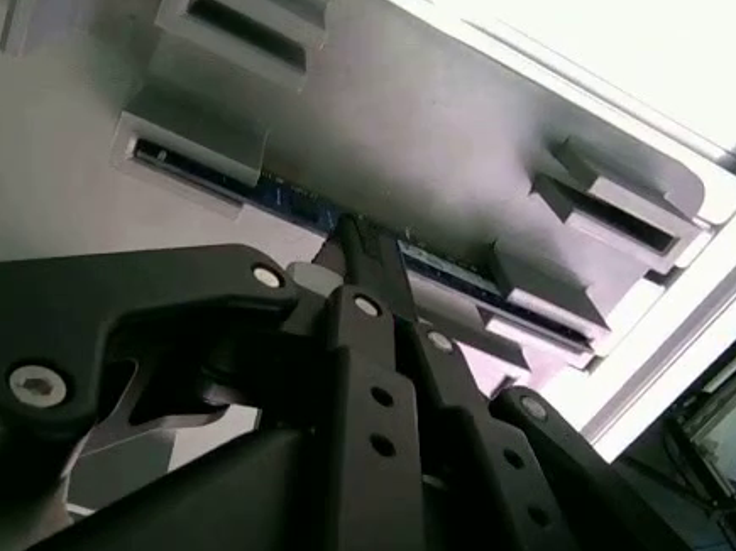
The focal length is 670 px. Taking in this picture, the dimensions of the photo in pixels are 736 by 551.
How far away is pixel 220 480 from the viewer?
7.6 centimetres

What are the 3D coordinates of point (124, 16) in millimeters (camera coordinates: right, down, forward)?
(-60, -65, 163)

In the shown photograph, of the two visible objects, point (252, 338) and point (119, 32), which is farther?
point (119, 32)

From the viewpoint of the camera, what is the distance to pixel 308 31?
14.6 centimetres

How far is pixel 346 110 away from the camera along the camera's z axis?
0.181 metres

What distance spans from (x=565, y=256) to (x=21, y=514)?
0.574 feet

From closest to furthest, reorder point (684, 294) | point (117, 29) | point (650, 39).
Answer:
point (117, 29) < point (650, 39) < point (684, 294)

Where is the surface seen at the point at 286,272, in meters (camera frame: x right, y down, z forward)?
(-0.016, 0.000, 0.130)

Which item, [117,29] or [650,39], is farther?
[650,39]

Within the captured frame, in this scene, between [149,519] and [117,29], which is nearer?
[149,519]

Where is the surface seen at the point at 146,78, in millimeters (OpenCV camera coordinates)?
(-58, -51, 172)

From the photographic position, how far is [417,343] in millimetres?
127

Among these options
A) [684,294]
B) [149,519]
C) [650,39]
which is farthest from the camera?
[684,294]

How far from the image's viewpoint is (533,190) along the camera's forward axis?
19.7 cm

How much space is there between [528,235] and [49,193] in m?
0.141

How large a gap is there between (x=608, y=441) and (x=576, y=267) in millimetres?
87

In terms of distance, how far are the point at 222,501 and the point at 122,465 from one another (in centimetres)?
18.0

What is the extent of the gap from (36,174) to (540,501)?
159 mm

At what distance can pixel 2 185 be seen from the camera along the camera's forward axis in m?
0.183

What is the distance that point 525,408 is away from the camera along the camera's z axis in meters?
0.124

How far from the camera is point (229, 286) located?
11.1 centimetres

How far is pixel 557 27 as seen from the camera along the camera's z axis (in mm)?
181
